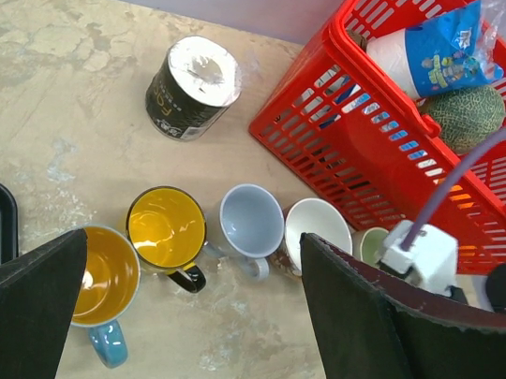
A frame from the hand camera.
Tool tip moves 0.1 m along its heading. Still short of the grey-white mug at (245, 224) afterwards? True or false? true
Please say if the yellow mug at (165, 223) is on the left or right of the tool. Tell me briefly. Left.
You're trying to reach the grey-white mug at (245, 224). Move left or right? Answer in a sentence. I'd say right.
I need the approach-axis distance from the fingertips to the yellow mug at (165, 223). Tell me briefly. Something like 0.179 m.
